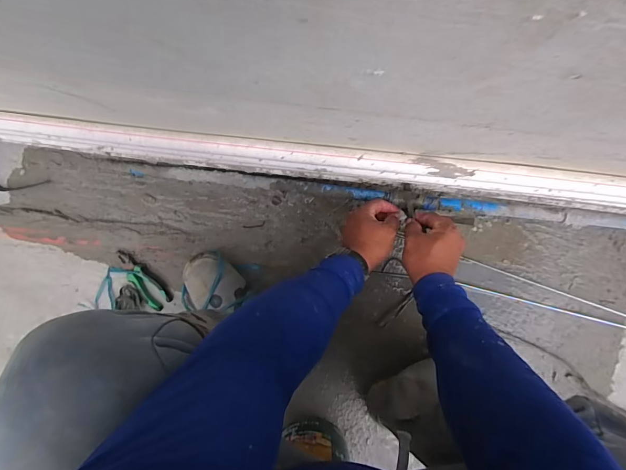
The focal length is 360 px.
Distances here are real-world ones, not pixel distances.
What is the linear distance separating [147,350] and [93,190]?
0.56 meters

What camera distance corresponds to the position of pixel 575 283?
0.77 meters

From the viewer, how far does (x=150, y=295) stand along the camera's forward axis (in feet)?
2.49

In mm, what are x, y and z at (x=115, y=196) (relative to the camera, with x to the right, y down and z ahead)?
(-432, -85, 747)

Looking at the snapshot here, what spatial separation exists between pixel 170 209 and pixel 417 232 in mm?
506

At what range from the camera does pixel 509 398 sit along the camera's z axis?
374 millimetres

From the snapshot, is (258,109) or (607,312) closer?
(258,109)

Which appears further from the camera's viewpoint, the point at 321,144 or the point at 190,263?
the point at 190,263

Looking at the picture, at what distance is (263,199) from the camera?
752 mm

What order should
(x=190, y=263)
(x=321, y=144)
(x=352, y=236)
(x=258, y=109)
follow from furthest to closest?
(x=190, y=263) > (x=352, y=236) > (x=321, y=144) > (x=258, y=109)

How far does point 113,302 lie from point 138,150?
397mm

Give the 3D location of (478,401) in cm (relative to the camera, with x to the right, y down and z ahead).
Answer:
(17.0, 17.2, 39.3)

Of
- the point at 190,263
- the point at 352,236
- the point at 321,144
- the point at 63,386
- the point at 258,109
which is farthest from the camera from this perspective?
the point at 190,263

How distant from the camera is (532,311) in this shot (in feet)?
2.54

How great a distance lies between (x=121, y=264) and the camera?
0.75m

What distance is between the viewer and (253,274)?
0.75 metres

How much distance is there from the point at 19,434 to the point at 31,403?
2.5cm

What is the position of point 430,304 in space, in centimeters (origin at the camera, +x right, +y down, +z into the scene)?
(15.5, 9.3, 50.0)

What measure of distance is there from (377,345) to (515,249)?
0.34 meters

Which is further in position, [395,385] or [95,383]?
[395,385]

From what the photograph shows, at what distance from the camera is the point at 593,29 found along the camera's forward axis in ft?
0.43

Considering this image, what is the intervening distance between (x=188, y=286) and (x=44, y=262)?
360mm

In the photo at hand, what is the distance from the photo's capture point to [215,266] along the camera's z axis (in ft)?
2.32
